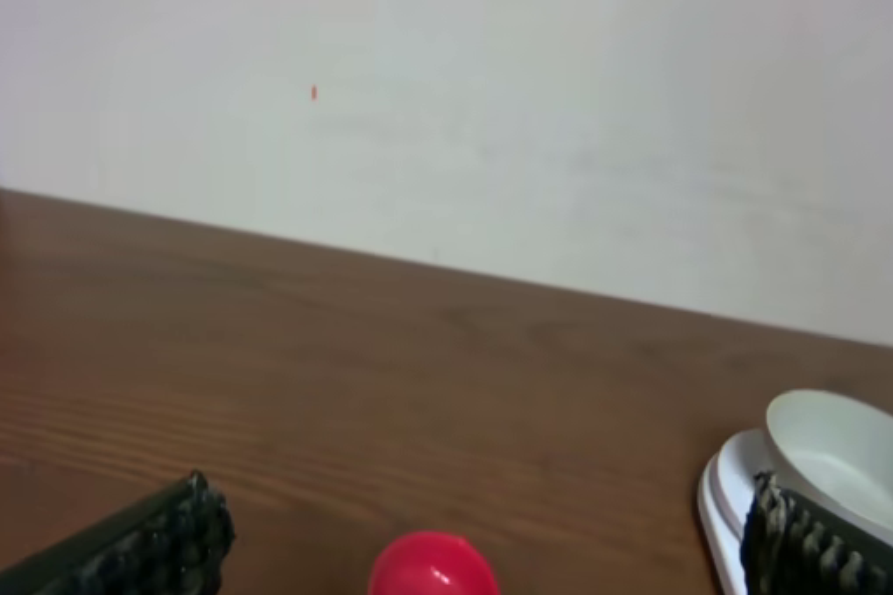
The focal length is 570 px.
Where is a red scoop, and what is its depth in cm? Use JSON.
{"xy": [435, 588], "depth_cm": 29.5}
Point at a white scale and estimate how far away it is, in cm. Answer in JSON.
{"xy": [725, 492], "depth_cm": 35.5}
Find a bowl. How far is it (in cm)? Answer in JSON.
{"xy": [855, 457], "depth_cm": 38.1}
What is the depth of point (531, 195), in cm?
59.1
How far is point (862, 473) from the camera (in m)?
0.379
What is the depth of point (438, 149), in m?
0.572
